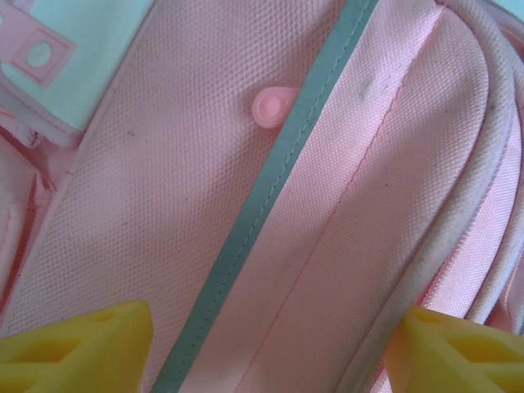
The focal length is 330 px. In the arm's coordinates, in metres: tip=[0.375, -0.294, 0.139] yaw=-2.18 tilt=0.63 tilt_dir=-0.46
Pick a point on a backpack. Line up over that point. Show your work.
Backpack: at (290, 172)
Spot straight below the gripper: (271, 304)
Error right in the picture ≈ 0.007 m
Error up in the picture ≈ 0.045 m
Picture right, in the arm's axes = (cos(yaw), sin(yaw)) = (cos(-2.18), sin(-2.18)) = (-0.572, -0.820)
Picture up, in the arm's axes = (-sin(yaw), cos(yaw)) = (0.820, -0.572)
Move = error right × picture right + error up × picture up = 0.007 × (-0.572, -0.820) + 0.045 × (0.820, -0.572) = (0.033, -0.031) m
New position = tip + move = (0.375, -0.294) + (0.033, -0.031) = (0.408, -0.325) m
Distance to move = √(0.033² + (-0.031)²) = 0.045 m
Lined up to begin with (within 0.02 m)? 0.045 ≥ 0.02, so no
